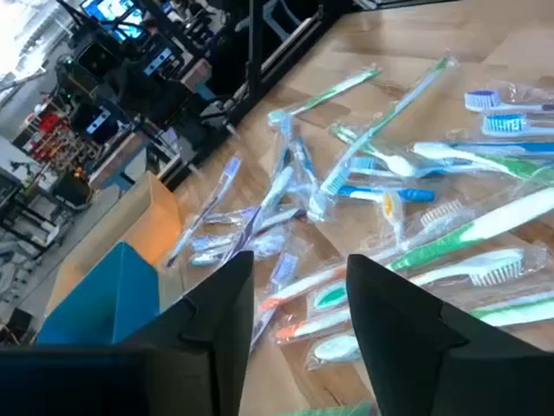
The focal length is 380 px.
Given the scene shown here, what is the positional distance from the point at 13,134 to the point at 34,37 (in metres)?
1.103

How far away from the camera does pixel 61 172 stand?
178.40 inches

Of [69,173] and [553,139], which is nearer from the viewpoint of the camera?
[553,139]

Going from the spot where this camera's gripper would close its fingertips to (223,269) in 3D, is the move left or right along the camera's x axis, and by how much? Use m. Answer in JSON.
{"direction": "left", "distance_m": 0.021}

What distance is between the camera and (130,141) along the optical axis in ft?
5.715

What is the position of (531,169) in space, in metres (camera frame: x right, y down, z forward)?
(0.161, -0.024, 0.238)

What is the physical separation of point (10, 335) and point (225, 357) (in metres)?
4.416

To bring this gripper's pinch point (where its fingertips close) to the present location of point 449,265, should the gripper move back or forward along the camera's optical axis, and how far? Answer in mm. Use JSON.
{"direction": "forward", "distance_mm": 129}

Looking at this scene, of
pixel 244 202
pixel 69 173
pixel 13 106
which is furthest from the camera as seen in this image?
pixel 69 173

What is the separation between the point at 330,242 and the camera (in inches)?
13.52

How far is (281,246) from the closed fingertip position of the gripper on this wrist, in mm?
276

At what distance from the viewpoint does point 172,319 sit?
0.067 m

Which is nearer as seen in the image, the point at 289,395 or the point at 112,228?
the point at 289,395

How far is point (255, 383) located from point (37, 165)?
5.046 metres

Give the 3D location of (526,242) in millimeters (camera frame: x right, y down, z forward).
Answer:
(147, 20, 221)

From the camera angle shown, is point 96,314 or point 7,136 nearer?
point 96,314

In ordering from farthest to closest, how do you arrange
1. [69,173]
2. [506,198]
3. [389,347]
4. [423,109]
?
[69,173] → [423,109] → [506,198] → [389,347]

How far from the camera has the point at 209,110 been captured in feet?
2.578

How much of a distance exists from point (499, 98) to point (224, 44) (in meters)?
1.734

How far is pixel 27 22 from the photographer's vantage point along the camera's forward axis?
395.1 cm

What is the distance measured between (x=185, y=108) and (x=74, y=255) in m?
0.363

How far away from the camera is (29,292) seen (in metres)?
4.191

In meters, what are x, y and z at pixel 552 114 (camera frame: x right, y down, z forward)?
(0.190, -0.064, 0.260)

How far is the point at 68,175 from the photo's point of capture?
456.7 cm

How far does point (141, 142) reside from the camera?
5.785 ft

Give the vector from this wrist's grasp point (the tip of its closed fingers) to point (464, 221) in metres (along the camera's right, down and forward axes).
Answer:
(0.119, -0.011, 0.145)

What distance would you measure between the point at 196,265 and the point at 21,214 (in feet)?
16.171
